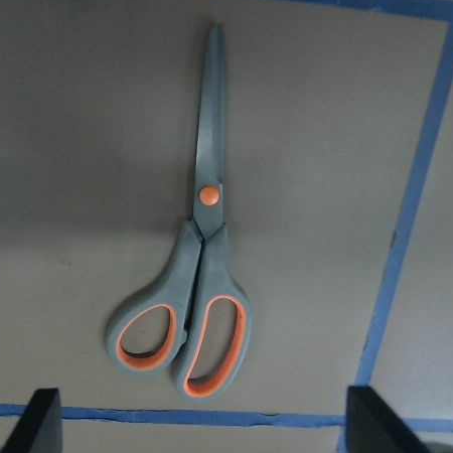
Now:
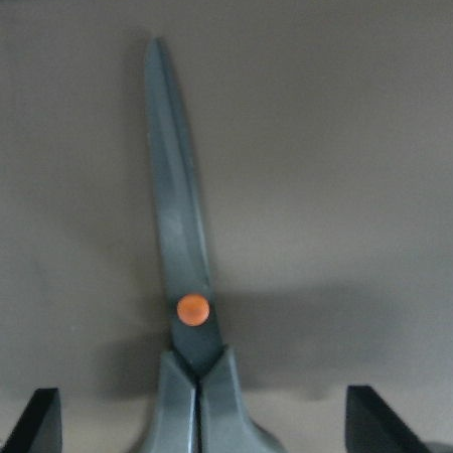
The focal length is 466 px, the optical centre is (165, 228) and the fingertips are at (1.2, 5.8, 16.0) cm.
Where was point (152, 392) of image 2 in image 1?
[173, 244]
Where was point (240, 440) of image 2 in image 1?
[222, 282]
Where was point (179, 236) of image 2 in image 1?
[209, 148]
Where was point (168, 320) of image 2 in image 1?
[192, 199]
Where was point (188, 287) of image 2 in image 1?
[209, 180]
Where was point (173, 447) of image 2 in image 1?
[181, 280]
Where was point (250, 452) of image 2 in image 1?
[226, 290]
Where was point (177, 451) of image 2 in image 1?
[183, 283]
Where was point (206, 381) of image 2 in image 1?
[208, 243]
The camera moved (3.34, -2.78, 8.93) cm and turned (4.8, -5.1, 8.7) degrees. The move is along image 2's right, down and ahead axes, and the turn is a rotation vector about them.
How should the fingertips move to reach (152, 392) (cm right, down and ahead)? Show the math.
Match in image 1: (173, 244)
Lens distortion: small
Without the rotation = (173, 244) rotated by (-4.8, 5.1, -8.7) degrees = (220, 279)
Shift in y = 279 − 392 = -113 px
Pixels from centre = 279 − 228 = 51 px
Depth = (focal length × move down − pixels from centre × move ahead) ÷ shift = (466 × (-2.78) − 51 × 8.93) ÷ (-113) = (-1295.48 − 455.43) ÷ (-113) = -1750.91 ÷ (-113) = 15.5 cm
Right of the camera = (x − centre x) × depth ÷ focal length = (152 − 165) × 15.5 ÷ 466 = -0.4 cm
Down from the camera = (y − centre y) × depth ÷ focal length = (392 − 228) × 15.5 ÷ 466 = 5.5 cm
Offset = (right, down, depth) − fingertips = (-0.4, 5.5, 15.5) − (1.2, 5.8, 16.0) = (-1.6, -0.3, -0.5) cm
Between the fingers? yes
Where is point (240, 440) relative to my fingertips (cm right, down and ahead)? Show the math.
Match in image 1: (222, 282)
Lens distortion: small
Without the rotation = (222, 282) rotated by (-4.8, 5.1, -8.7) degrees = (276, 310)
Shift in y = 310 − 440 = -130 px
Pixels from centre = 310 − 228 = 82 px
Depth = (focal length × move down − pixels from centre × move ahead) ÷ shift = (466 × (-2.78) − 82 × 8.93) ÷ (-130) = (-1295.48 − 732.26) ÷ (-130) = -2027.74 ÷ (-130) = 15.6 cm
Right of the camera = (x − centre x) × depth ÷ focal length = (240 − 165) × 15.6 ÷ 466 = 2.5 cm
Down from the camera = (y − centre y) × depth ÷ focal length = (440 − 228) × 15.6 ÷ 466 = 7.1 cm
Offset = (right, down, depth) − fingertips = (2.5, 7.1, 15.6) − (1.2, 5.8, 16.0) = (1.3, 1.3, -0.4) cm
Between the fingers? maybe
